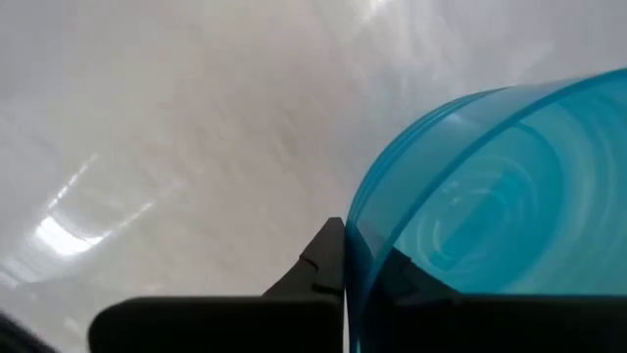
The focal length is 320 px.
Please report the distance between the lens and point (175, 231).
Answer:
16.9 centimeters
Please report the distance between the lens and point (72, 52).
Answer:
14.5 centimeters
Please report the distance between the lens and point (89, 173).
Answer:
16.3 centimeters
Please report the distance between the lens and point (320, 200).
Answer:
17.1 centimeters
